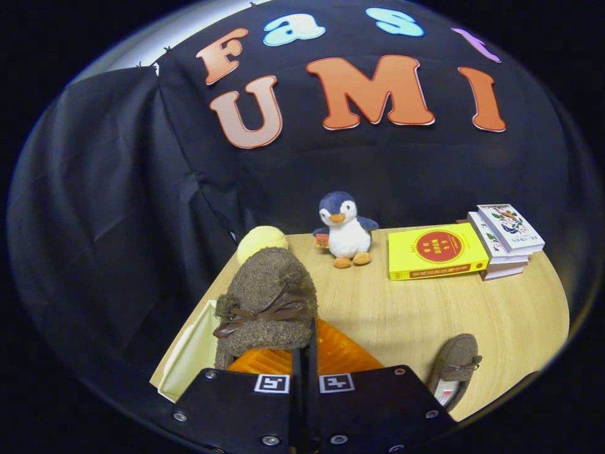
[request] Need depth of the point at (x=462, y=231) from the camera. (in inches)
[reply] Approximately 18.3 in.
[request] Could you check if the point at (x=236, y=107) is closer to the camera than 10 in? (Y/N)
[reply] N
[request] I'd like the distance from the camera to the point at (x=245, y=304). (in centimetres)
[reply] Estimated at 12.5 cm.
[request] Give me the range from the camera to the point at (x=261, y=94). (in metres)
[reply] Looks like 0.601 m.
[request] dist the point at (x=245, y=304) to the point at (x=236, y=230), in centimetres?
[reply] Around 96.1 cm, point to point.
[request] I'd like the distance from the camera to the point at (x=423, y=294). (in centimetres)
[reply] About 40.8 cm.
